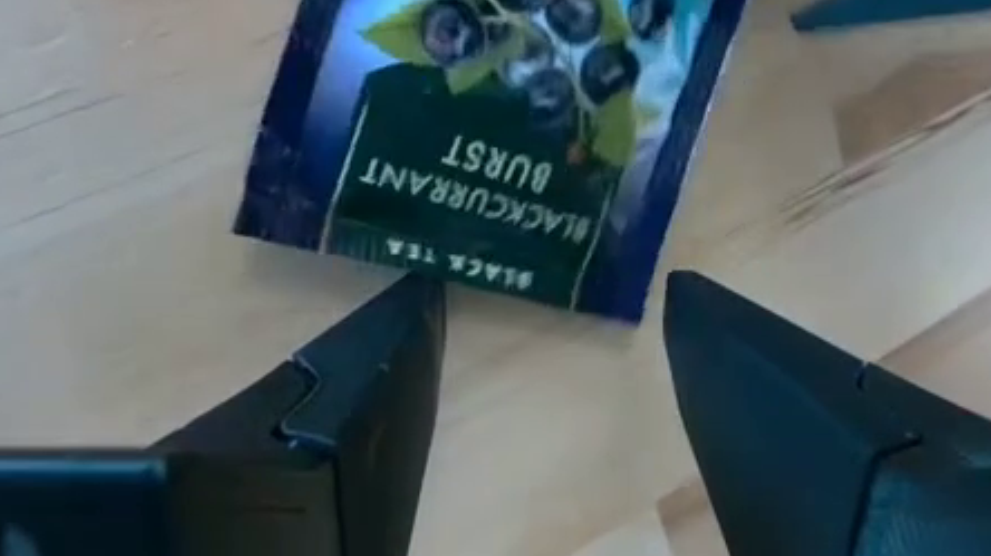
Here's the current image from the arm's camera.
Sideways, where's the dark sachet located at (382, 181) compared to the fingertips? Roughly 0.025 meters to the left for the dark sachet located at (382, 181).
